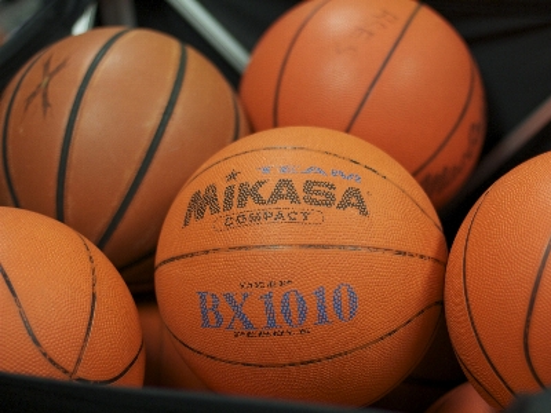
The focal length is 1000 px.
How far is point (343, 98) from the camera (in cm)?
97.0
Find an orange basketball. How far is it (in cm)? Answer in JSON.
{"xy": [302, 267], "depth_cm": 78.0}
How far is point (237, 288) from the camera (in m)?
0.785
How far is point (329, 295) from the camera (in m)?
0.780
